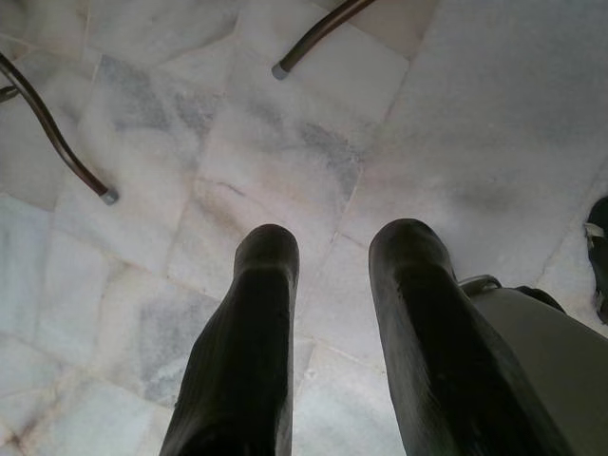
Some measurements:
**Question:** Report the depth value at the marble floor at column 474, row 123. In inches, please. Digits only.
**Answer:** 21

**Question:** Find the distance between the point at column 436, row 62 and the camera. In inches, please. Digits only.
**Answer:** 21

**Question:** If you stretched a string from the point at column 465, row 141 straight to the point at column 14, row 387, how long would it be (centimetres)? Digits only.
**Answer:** 88

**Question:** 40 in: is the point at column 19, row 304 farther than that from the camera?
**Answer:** no

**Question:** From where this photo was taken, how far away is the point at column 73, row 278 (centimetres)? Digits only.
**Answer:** 67

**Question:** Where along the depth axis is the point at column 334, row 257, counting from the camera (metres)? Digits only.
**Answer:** 0.58

